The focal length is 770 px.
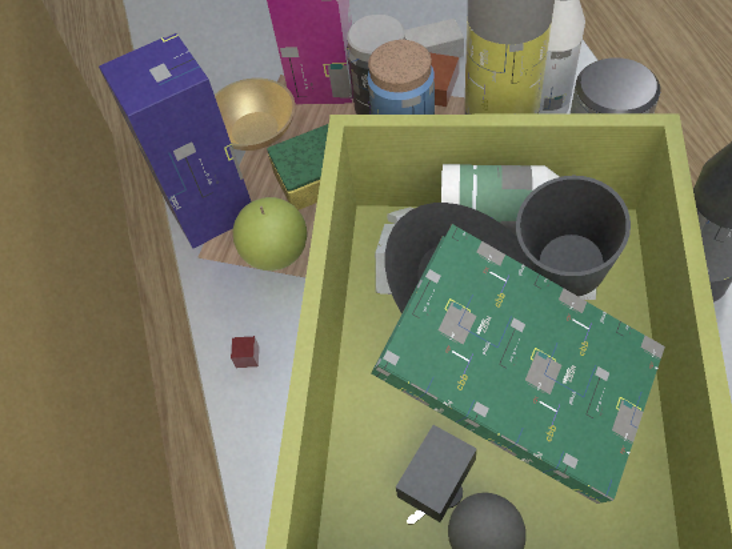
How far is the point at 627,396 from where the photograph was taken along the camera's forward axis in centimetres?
53.5

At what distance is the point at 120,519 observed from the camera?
112.9 cm

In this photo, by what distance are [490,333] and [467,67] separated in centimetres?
31.6

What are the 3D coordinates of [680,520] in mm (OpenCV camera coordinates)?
(234, 183, 577)

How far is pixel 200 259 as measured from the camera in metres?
0.764

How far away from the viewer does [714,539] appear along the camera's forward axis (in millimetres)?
503

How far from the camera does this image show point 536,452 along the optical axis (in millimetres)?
504

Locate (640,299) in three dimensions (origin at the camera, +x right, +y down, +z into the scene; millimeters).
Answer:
(247, 22, 693)

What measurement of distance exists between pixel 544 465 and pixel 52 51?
4.832 ft

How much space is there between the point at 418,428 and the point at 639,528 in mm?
186

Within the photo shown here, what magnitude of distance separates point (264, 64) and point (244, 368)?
396 millimetres

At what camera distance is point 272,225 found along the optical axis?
27.51 inches

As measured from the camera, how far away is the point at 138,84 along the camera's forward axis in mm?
628

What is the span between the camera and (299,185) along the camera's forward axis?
75.4cm

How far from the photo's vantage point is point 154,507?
132.5cm

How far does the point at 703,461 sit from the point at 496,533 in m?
0.149

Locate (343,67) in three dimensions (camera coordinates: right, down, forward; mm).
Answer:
(-24, -220, 813)
